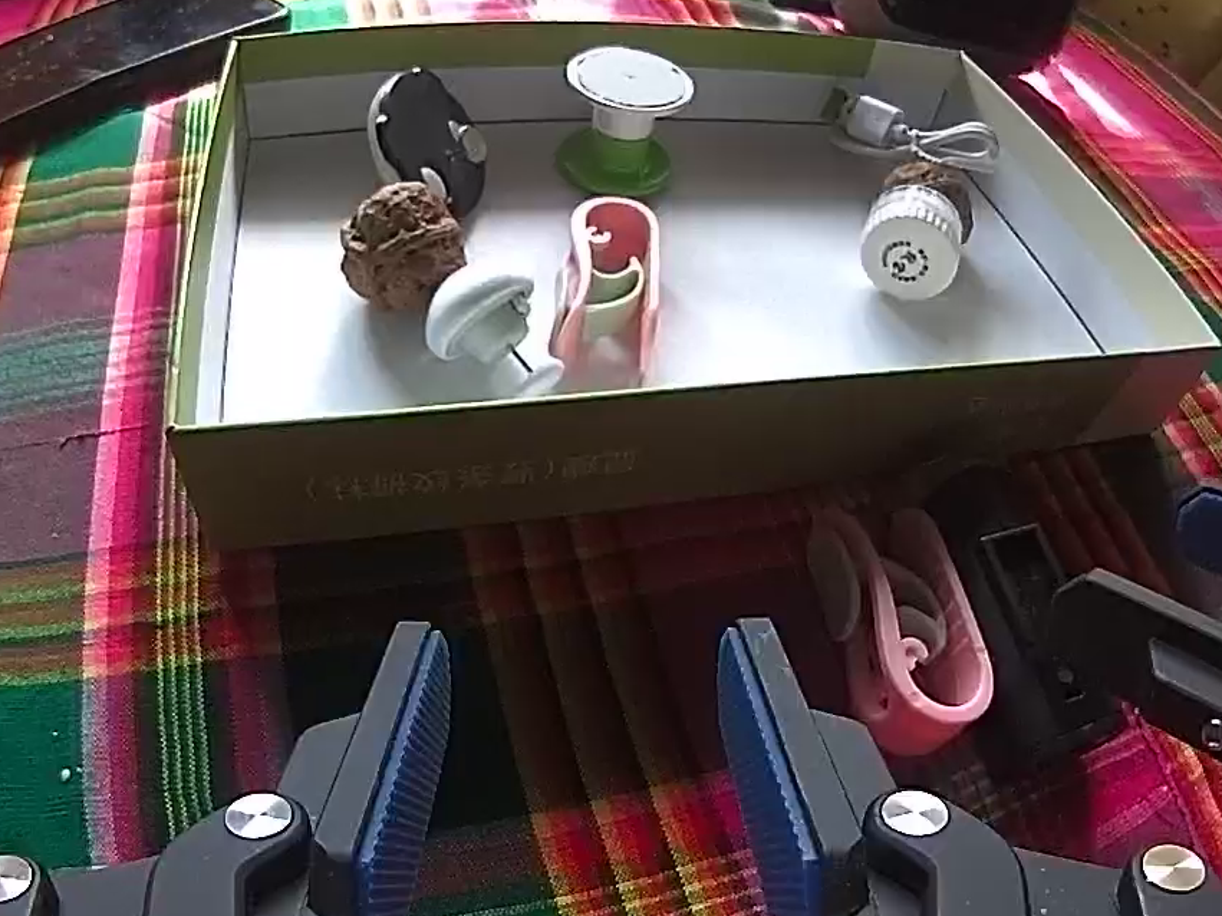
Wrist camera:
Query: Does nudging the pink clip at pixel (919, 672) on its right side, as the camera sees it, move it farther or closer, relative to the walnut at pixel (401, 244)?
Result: closer
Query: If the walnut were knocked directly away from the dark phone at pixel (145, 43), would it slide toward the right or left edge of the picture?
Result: right
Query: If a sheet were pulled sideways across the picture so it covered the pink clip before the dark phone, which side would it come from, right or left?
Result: right
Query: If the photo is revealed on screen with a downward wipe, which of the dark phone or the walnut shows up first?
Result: the dark phone
